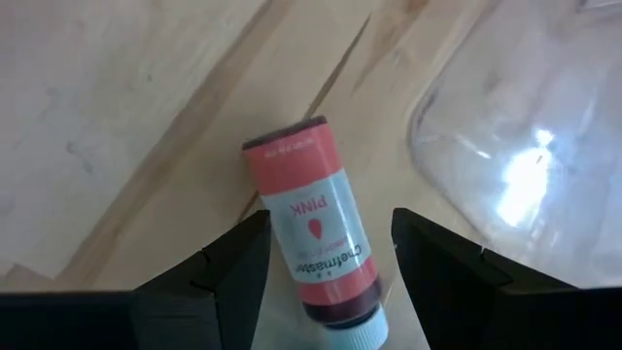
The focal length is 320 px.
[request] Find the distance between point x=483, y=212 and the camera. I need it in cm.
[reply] 18.6 centimetres.
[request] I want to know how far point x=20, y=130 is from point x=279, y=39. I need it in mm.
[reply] 102 millimetres.
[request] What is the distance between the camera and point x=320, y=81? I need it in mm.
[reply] 148 millimetres.
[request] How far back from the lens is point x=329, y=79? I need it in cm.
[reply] 15.0 centimetres.
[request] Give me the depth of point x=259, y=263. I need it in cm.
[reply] 8.9 centimetres.
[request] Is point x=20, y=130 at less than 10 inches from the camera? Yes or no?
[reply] Yes.
